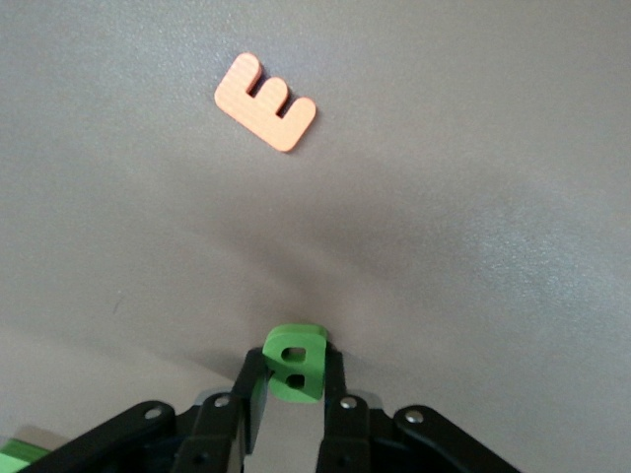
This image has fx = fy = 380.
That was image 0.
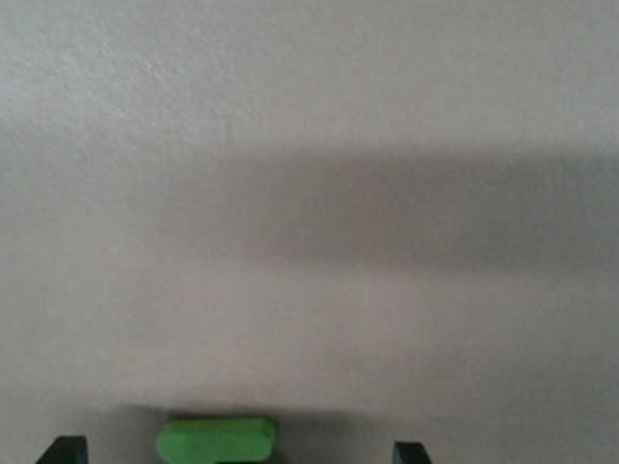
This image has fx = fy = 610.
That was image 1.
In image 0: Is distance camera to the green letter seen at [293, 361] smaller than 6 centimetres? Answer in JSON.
{"answer": false}
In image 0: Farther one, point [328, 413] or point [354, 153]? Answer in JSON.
{"answer": "point [354, 153]"}
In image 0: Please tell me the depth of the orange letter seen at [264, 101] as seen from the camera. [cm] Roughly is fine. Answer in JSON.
{"answer_cm": 13}
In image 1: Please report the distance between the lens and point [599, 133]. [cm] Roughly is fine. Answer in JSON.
{"answer_cm": 16}
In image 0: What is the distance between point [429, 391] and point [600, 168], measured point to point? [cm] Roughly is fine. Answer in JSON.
{"answer_cm": 11}
